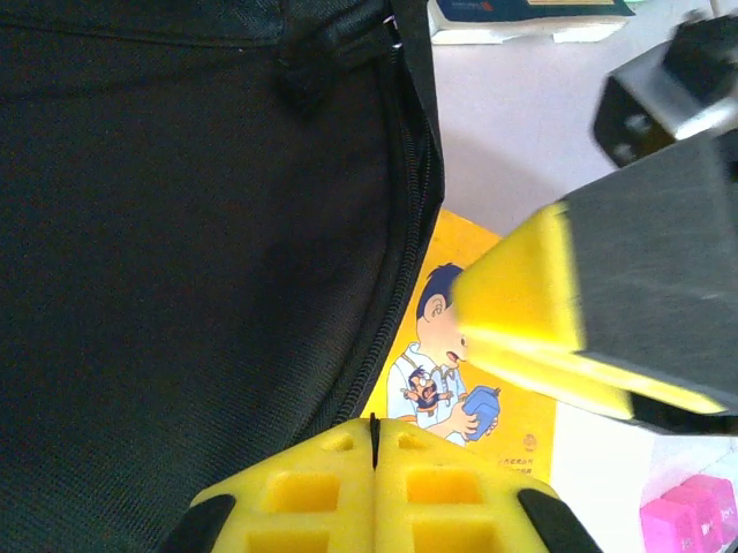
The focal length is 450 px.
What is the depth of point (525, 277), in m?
0.10
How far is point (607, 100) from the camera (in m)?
0.17
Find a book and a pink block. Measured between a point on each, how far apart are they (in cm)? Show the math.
Book: pixel (429, 386), depth ≈ 22.3 cm
Pink block: pixel (670, 523), depth ≈ 30.4 cm
Difference in the image plane ≈ 20.8 cm
Depth difference = 30.4 - 22.3 = 8.1 cm
Distance = √(difference in the image plane² + depth difference²) = √(20.8² + 8.1²) = 22.3 cm
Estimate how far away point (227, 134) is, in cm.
19.2
